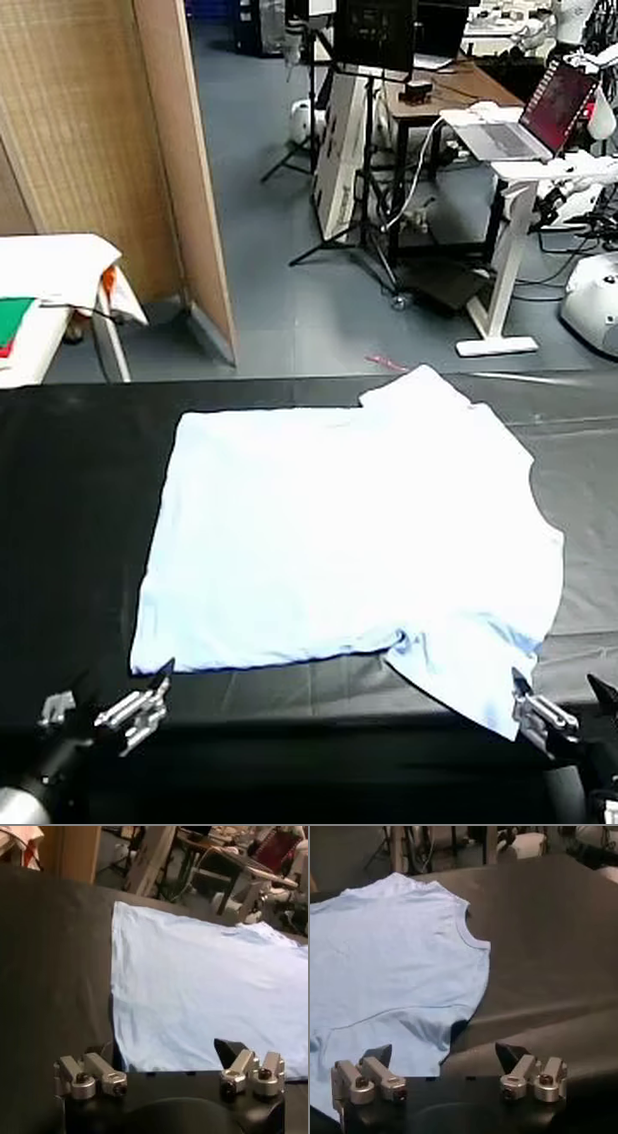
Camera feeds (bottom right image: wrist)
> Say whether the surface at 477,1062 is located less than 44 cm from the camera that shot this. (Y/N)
Y
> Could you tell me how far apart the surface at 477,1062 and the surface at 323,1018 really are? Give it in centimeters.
19.5 cm
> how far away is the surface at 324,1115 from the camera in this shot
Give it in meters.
0.239 m
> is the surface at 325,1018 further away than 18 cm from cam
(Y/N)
Y
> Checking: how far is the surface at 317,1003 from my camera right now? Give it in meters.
0.347 m
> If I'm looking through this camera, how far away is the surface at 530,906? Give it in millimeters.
544 mm
